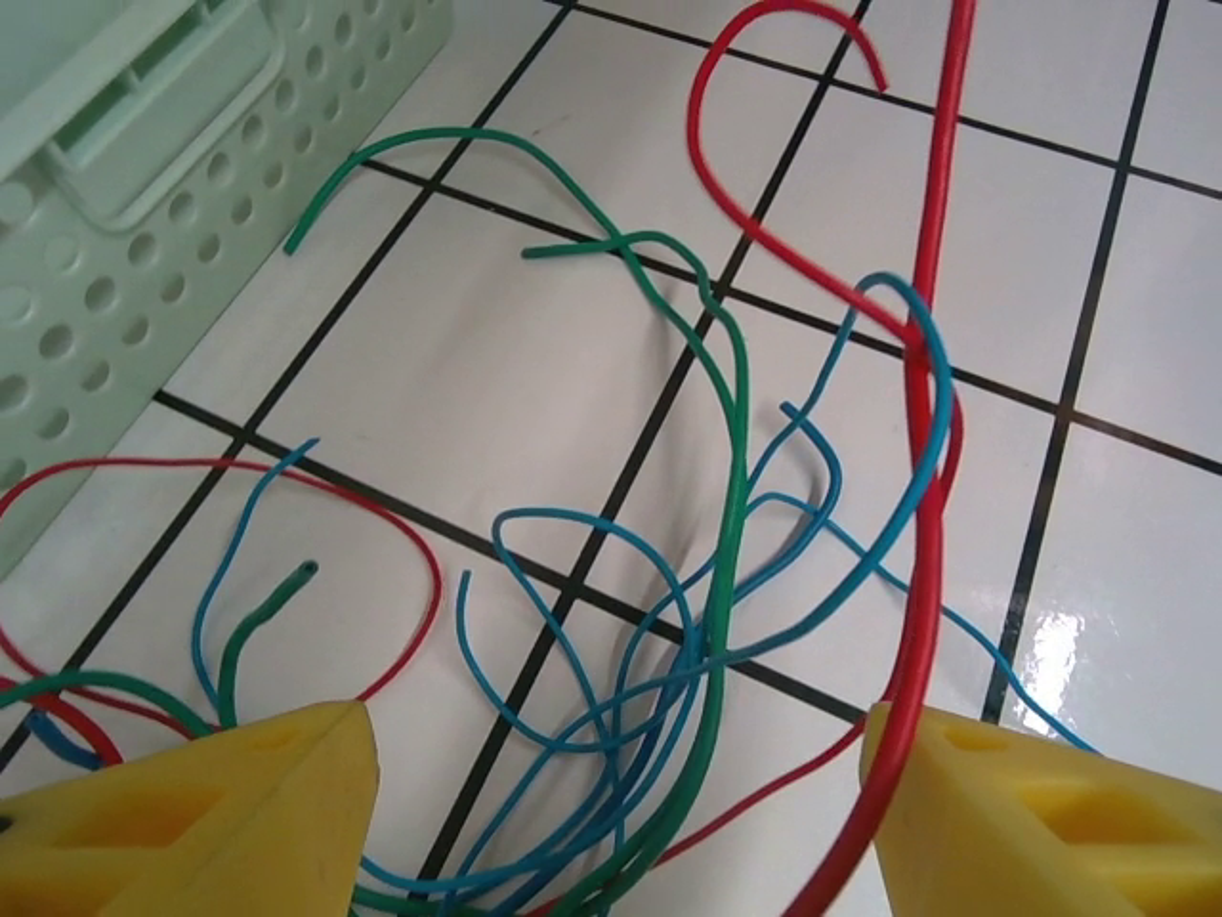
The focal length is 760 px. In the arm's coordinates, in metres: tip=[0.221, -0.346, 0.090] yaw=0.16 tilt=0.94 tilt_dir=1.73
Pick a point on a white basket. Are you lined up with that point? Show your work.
White basket: at (172, 128)
Going straight down, the gripper lands at: (615, 787)
Gap right in the picture ≈ -0.103 m
Gap up in the picture ≈ 0.135 m
Picture right, in the arm's axes = (cos(yaw), sin(yaw)) = (cos(0.16), sin(0.16)) = (0.987, 0.159)
Picture up, in the arm's axes = (-sin(yaw), cos(yaw)) = (-0.159, 0.987)
Move = gap right × picture right + gap up × picture up = -0.103 × (0.987, 0.159) + 0.135 × (-0.159, 0.987) = (-0.123, 0.117) m
Goal = tip + move = (0.221, -0.346) + (-0.123, 0.117) = (0.098, -0.229) m
Distance to move = √((-0.123)² + 0.117²) = 0.170 m
Lined up (within 0.02 m)? 0.170 ≥ 0.02, so no
